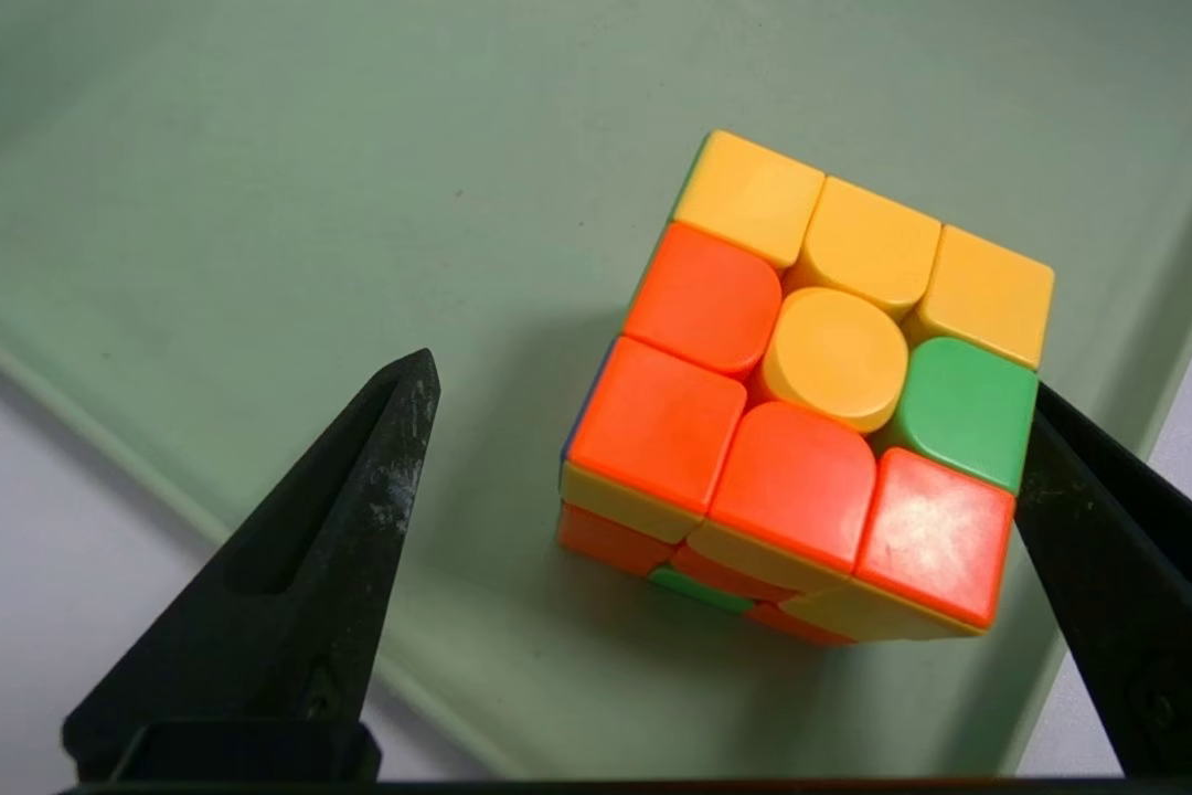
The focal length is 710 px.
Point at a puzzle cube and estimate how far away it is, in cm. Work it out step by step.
Position in the image: (812, 399)
Edges: (622, 329), (1016, 491)
Apparent size = sqrt((1016 - 622)^2 + (491 - 329)^2) = 426 px
Actual size ≈ 5.4 cm
Depth = focal length * actual size / apparent size = 710 * 5.4 / 426 = 9.0 cm
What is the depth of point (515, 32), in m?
0.175
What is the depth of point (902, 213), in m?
0.101
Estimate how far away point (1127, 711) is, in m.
0.082
